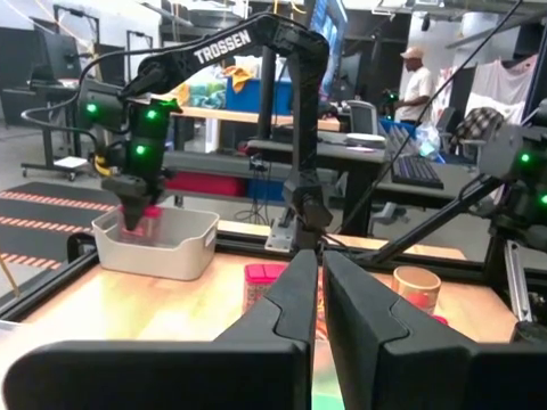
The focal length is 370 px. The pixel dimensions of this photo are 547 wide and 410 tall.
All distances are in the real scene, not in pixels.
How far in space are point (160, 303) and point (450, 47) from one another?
517.9cm

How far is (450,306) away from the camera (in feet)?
2.004

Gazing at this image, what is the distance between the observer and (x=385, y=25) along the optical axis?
4.710m

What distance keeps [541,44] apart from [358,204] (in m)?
0.651

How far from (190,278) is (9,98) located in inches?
233.41

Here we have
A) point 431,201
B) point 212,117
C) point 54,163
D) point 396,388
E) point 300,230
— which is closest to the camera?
point 396,388

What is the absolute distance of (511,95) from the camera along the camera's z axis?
12.212ft

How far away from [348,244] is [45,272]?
2.094 metres

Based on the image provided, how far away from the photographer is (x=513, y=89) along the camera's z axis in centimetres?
369.0

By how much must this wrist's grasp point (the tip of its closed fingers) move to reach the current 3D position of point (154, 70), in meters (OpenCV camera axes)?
(-0.188, -0.219, 0.439)

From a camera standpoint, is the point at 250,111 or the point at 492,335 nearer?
the point at 492,335

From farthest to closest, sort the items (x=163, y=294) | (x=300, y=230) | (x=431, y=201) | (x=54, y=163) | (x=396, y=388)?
(x=54, y=163) > (x=431, y=201) > (x=300, y=230) > (x=163, y=294) > (x=396, y=388)

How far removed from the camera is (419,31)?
15.278ft

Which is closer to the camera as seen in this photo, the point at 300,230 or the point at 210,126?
the point at 300,230

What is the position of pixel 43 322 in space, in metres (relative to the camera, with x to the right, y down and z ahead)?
(-0.304, 0.156, 0.492)

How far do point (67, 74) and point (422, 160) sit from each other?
3677 mm

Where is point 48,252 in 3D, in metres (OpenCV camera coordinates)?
(-1.480, 0.311, 2.455)

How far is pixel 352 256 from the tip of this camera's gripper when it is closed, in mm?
630

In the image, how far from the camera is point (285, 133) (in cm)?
135.4

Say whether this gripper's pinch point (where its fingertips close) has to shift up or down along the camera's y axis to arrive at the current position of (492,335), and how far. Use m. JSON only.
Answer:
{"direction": "down", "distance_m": 0.177}

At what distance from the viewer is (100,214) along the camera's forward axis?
3.144 meters

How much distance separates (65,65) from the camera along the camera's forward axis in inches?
147.02

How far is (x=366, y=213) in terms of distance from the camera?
1160mm

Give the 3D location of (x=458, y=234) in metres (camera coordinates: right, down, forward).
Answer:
(1.594, 0.250, 3.117)

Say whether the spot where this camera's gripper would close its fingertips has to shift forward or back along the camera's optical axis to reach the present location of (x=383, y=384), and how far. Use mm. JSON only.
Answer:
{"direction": "back", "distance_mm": 50}

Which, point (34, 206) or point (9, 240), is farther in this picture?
point (34, 206)

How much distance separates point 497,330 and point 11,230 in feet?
10.290
